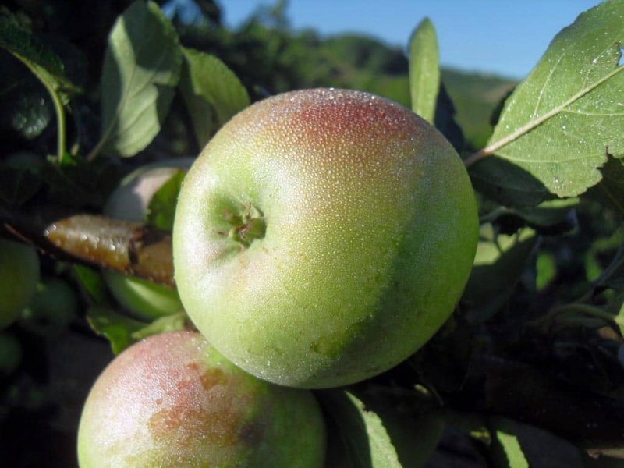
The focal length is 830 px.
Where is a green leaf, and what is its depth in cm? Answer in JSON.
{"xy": [424, 70], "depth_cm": 23.6}
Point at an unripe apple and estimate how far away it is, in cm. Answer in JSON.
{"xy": [323, 236], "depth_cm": 17.4}
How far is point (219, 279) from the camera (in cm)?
18.5
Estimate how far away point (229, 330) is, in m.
0.184
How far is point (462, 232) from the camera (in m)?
0.183
